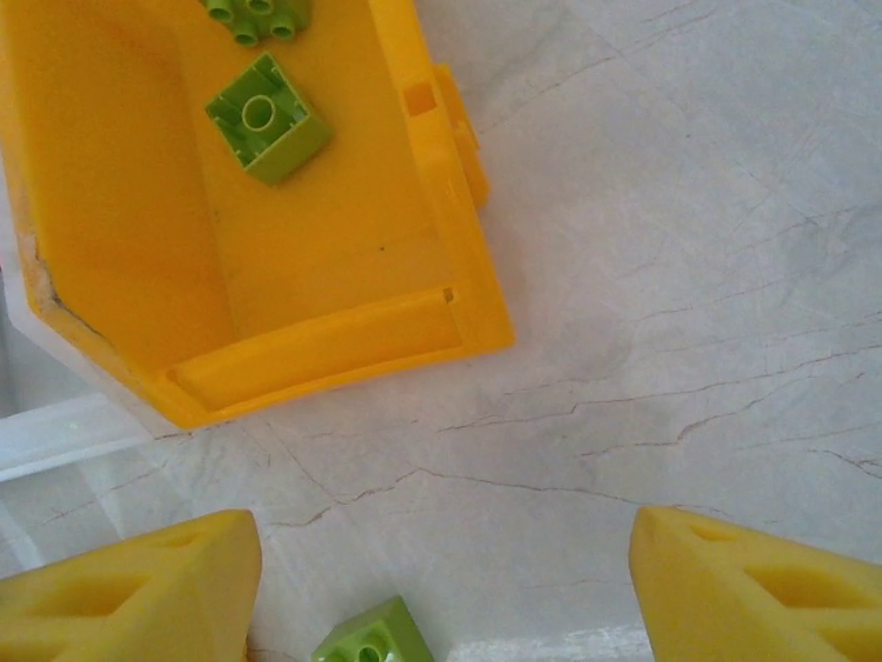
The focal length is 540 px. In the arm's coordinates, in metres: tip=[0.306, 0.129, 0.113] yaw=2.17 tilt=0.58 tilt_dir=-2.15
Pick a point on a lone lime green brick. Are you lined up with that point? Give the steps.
Lone lime green brick: at (372, 637)
Going straight down, the gripper lands at: (511, 452)
Error right in the image ≈ -0.046 m
Error up in the image ≈ -0.060 m
Image right, in the arm's axes = (cos(yaw), sin(yaw)) = (cos(2.17), sin(2.17)) = (-0.564, 0.826)
Image up, in the arm's axes = (-sin(yaw), cos(yaw)) = (-0.826, -0.564)
Move = error right × image right + error up × image up = -0.046 × (-0.564, 0.826) + (-0.060) × (-0.826, -0.564) = (0.076, -0.004) m
New position = tip + move = (0.306, 0.129) + (0.076, -0.004) = (0.382, 0.125) m
Length of the move = √(0.076² + (-0.004)²) = 0.076 m
Lined up (within 0.02 m)? 0.076 ≥ 0.02, so no
